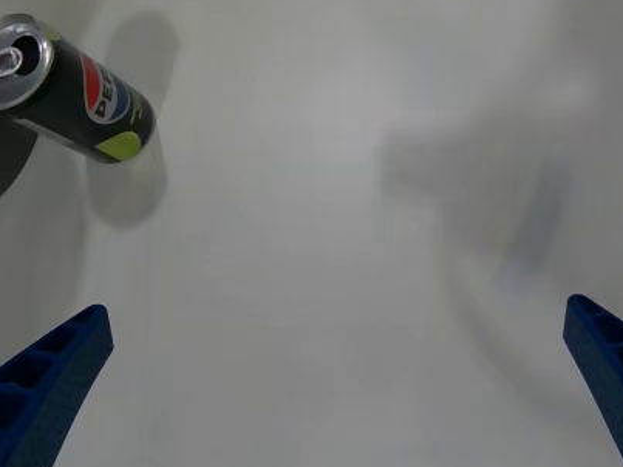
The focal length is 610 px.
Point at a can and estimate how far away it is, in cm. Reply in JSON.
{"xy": [25, 70], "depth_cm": 30.2}
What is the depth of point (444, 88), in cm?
36.0
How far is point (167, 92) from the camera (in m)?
0.40
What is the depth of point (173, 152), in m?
0.39
